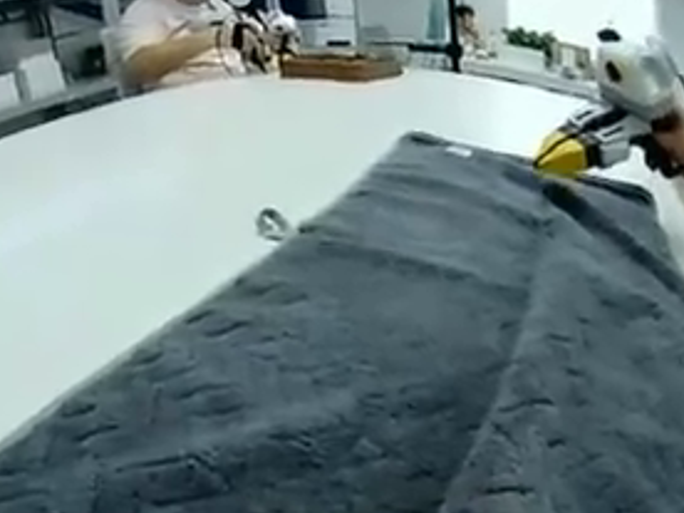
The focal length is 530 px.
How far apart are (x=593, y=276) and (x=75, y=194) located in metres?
0.483

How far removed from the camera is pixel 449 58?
219.3cm

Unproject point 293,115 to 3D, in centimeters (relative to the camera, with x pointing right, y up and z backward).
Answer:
(-6.8, 23.6, -85.3)

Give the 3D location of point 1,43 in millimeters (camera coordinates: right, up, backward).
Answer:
(-1750, 1347, -2352)

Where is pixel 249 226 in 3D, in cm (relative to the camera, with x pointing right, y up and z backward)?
(-7.1, 2.3, -40.3)

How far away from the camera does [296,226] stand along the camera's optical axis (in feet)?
1.333

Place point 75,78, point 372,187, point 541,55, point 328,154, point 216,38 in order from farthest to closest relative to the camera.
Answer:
1. point 541,55
2. point 75,78
3. point 216,38
4. point 328,154
5. point 372,187

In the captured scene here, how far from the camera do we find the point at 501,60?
345.4cm

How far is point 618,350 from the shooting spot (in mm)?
277

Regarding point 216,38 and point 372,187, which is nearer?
point 372,187

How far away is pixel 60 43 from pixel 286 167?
2792 millimetres

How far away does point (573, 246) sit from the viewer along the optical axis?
40.4 cm

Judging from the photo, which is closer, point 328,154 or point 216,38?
point 328,154

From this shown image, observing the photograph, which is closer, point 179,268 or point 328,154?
point 179,268

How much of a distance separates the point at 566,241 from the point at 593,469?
0.822ft

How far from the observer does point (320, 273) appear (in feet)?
1.080

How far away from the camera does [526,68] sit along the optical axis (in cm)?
330.0

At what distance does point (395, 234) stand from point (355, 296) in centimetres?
10.1

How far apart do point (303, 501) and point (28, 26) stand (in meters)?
3.255

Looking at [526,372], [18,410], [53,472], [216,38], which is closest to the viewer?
[53,472]

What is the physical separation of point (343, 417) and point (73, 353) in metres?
0.147

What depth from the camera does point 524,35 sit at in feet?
12.286

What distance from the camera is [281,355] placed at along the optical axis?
24.8 cm
